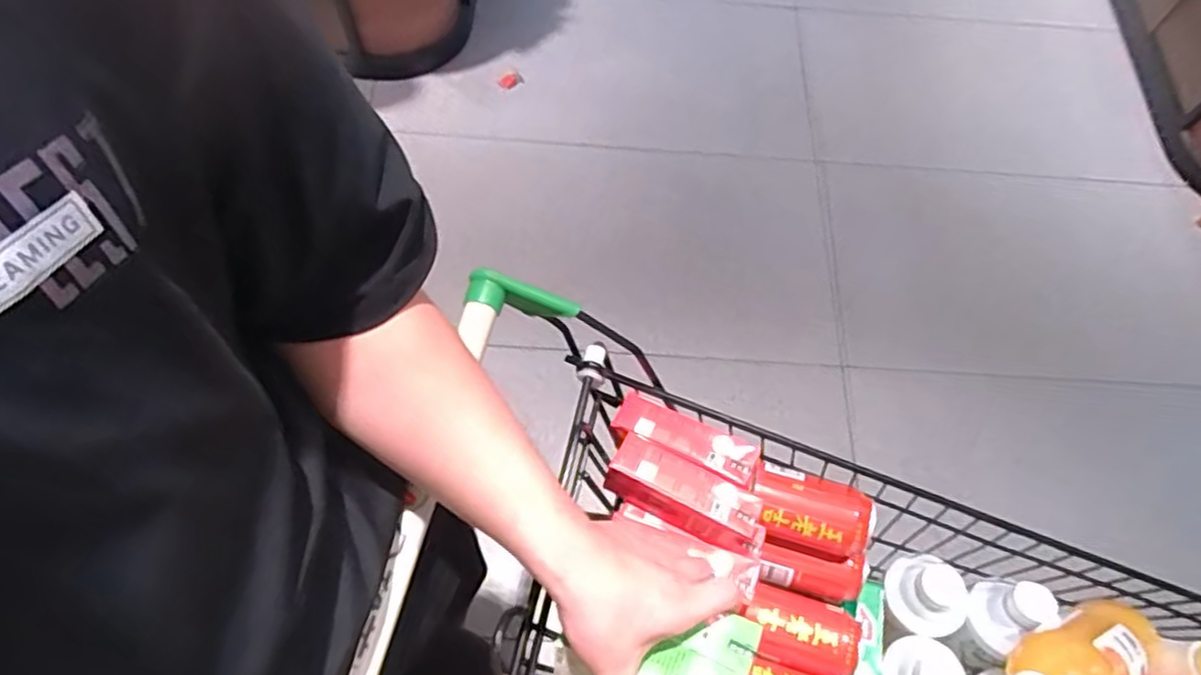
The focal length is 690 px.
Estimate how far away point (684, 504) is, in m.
0.578
